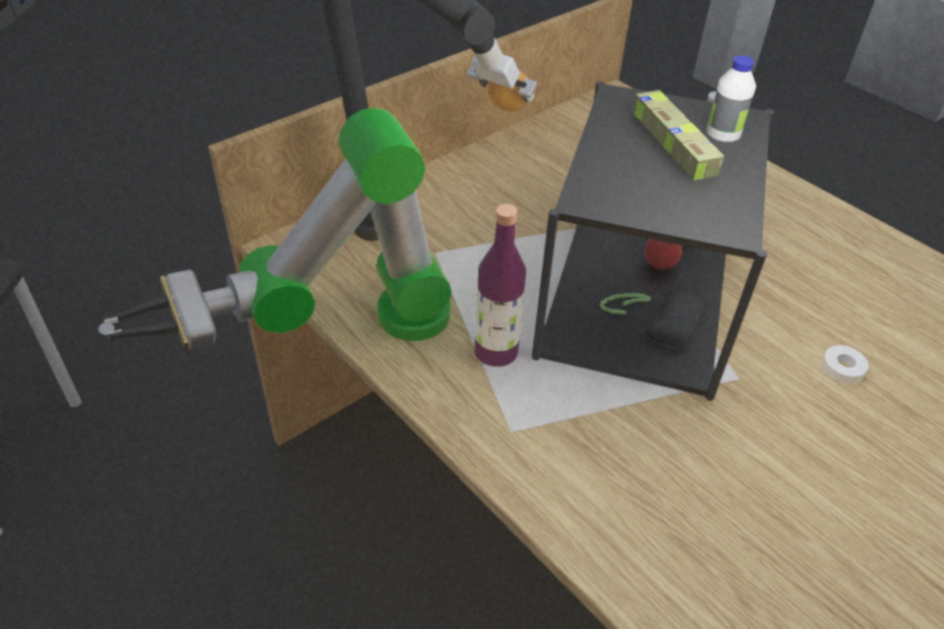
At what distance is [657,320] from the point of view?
1452 mm

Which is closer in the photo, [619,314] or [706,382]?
[706,382]

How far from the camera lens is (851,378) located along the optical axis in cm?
138.6

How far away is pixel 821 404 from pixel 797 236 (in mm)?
449

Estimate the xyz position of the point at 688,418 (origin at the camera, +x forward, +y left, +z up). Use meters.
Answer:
(1.331, -0.349, -0.167)

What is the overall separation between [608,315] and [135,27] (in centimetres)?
301.6

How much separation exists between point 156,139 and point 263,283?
6.493 feet

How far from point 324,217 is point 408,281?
0.186 meters

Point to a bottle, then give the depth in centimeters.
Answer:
(500, 295), 127.7 centimeters

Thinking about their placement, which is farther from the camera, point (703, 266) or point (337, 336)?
point (703, 266)

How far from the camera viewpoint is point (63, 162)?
286.9cm

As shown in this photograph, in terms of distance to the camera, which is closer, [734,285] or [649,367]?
[649,367]

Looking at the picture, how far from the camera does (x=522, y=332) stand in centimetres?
145.3

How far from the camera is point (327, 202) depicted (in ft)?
4.026

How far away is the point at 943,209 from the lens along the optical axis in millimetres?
2828

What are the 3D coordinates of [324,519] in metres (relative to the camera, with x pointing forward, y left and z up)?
(1.898, 0.340, -0.471)

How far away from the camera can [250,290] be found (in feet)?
4.213

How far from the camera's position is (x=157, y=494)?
193.2 cm
